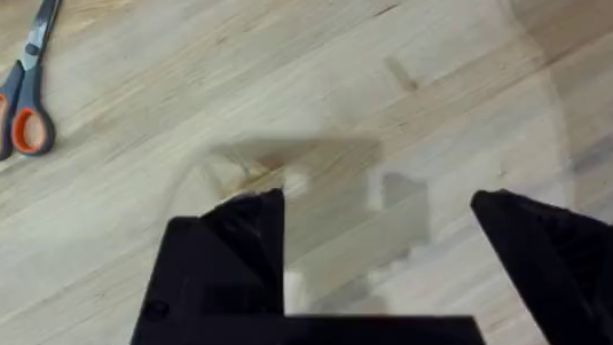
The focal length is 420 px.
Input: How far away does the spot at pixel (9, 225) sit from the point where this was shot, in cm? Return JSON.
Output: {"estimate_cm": 41.5}
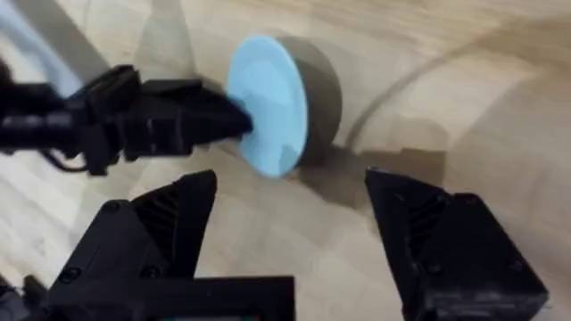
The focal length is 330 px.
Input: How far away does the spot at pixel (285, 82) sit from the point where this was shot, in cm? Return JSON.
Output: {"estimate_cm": 25.1}
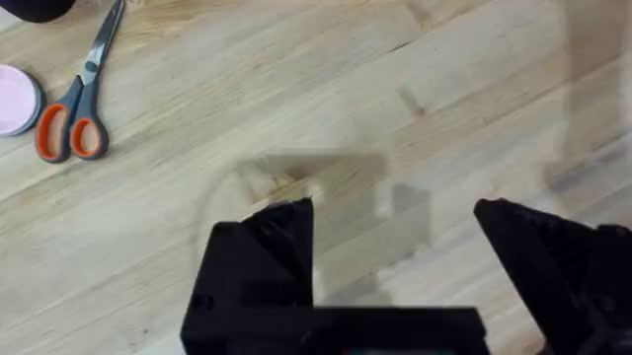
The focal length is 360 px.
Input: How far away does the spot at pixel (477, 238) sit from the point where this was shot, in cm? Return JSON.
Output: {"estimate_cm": 43.9}
